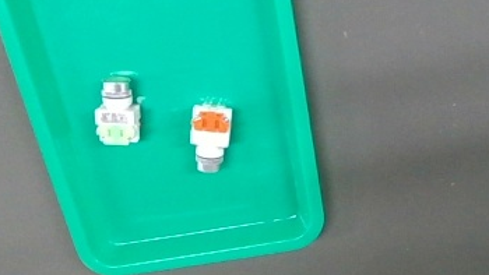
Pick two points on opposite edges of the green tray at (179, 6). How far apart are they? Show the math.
True span ≈ 26.2 cm
Edge pixels: (32, 122), (301, 72)
Span in pixels = √((301 - 32)² + (122 - 72)²) = 274 px
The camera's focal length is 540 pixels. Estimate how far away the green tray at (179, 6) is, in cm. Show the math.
Depth = focal length × true span / span in pixels = 540 × 26.2 / 274 = 51.6 cm
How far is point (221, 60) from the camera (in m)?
0.526
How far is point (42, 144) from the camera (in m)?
0.527
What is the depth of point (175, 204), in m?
0.583
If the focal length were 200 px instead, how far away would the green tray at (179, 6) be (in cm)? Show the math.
Depth = focal length × true span / span in pixels = 200 × 26.2 / 274 = 19.1 cm
